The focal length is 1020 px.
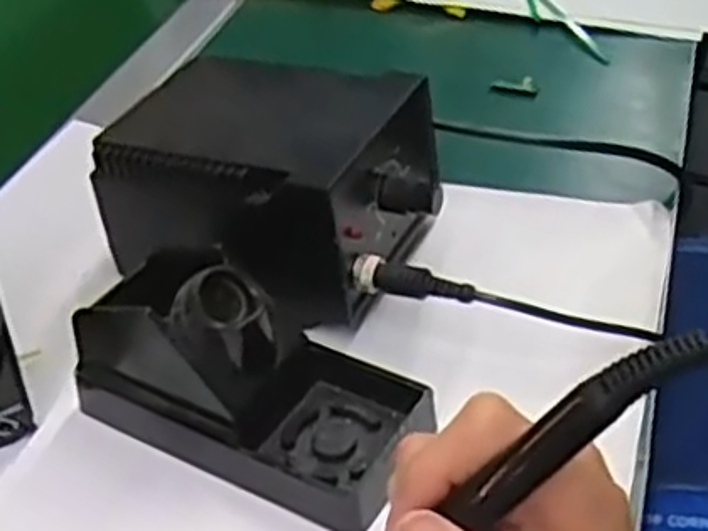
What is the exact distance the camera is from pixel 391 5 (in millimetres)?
767

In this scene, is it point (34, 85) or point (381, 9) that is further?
point (34, 85)

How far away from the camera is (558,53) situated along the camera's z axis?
2.398 feet

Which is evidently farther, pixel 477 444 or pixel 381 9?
pixel 381 9

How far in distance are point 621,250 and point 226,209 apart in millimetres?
217

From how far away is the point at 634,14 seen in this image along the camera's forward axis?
1.12 meters

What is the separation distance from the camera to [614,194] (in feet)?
1.92

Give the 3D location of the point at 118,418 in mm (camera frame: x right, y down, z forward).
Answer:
(-107, 70, 467)

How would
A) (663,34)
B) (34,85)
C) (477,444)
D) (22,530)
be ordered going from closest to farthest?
1. (477,444)
2. (22,530)
3. (663,34)
4. (34,85)

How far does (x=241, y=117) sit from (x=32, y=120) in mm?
619

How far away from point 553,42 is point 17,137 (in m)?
0.57

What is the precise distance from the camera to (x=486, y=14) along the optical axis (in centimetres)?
76.0

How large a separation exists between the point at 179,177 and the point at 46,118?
2.070ft

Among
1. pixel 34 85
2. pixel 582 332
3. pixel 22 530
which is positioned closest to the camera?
pixel 22 530

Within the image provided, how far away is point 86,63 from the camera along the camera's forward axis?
109.7 cm

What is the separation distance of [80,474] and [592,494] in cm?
25.3

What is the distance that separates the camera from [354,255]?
0.50 m

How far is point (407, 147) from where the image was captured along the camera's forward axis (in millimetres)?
512

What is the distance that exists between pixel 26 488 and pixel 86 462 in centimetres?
2.7

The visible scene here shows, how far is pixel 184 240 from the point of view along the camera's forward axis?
1.648ft

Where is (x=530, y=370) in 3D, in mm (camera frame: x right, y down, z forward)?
(83, 49, 481)

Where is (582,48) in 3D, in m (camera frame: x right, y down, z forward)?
(0.164, -0.157, 0.732)
